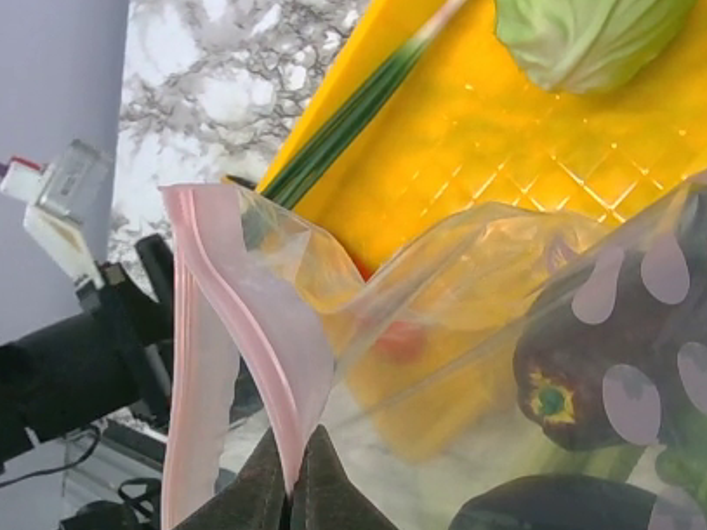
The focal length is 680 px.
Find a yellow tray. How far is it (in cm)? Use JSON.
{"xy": [468, 134], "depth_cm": 46.9}
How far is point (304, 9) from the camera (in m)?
0.580
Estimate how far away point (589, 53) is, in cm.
34.4
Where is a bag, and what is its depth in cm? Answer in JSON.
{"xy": [629, 431], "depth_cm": 22.0}
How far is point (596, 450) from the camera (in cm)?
22.0
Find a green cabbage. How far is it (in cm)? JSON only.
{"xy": [594, 0], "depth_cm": 32.9}
